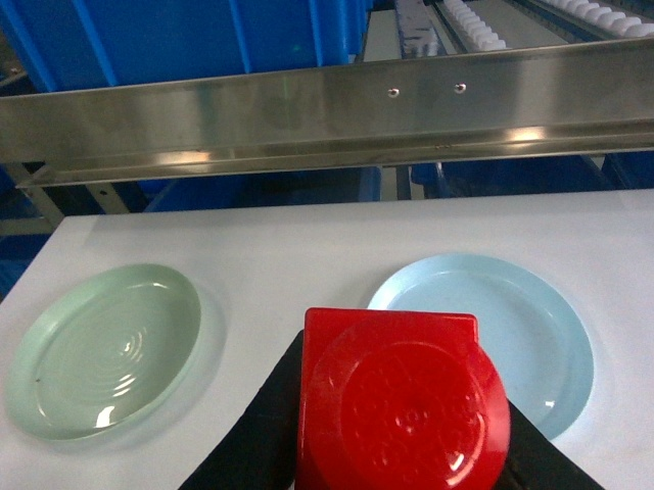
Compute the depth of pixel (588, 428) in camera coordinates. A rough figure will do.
30 centimeters
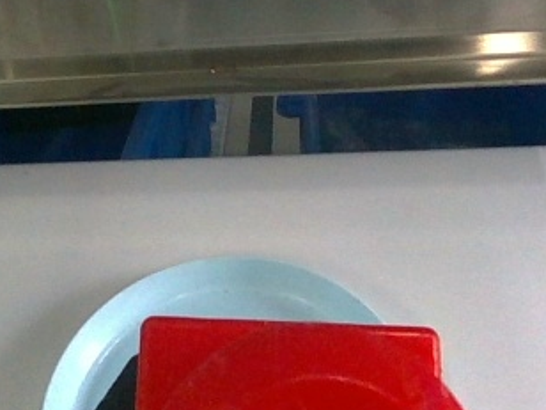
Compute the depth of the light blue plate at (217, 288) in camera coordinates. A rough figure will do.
40 centimeters
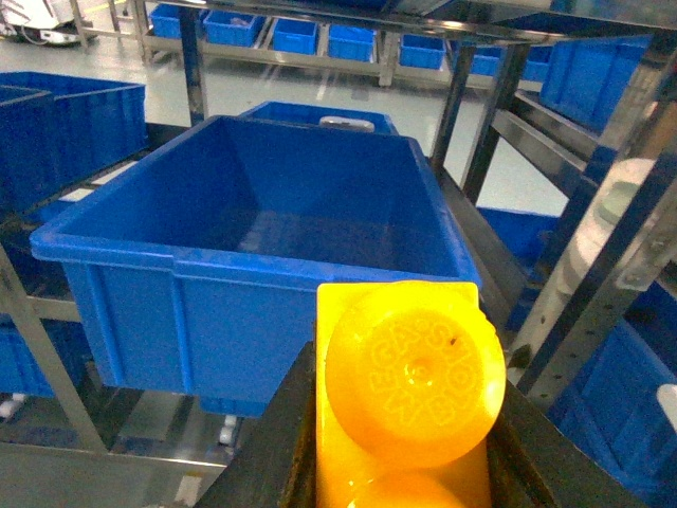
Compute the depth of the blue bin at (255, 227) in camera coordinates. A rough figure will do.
75 centimeters
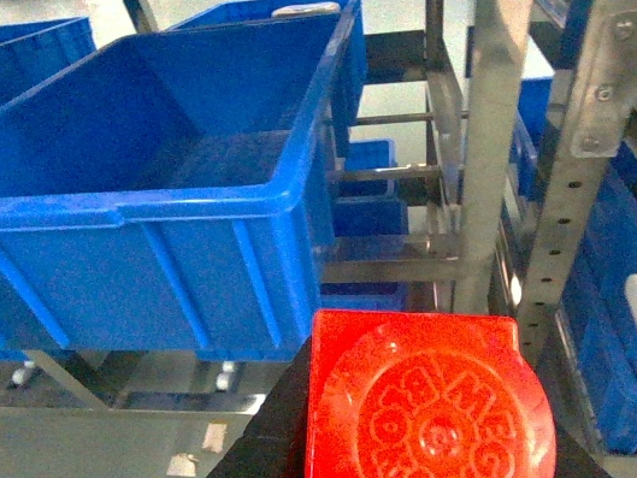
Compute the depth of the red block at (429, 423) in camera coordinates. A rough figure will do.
6 centimeters
